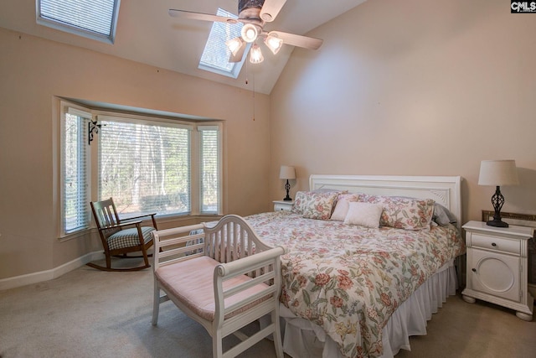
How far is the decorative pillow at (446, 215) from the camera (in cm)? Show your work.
Edges: (434, 205), (457, 223)
Real size ≈ 30.5 cm
Apparent size = sqrt((457 - 434)^2 + (223 - 205)^2) = 29 px
Focal length ≈ 260 px
Distance from the camera = focal length * real size / apparent size = 260 * 30.5 / 29 = 273.4 cm
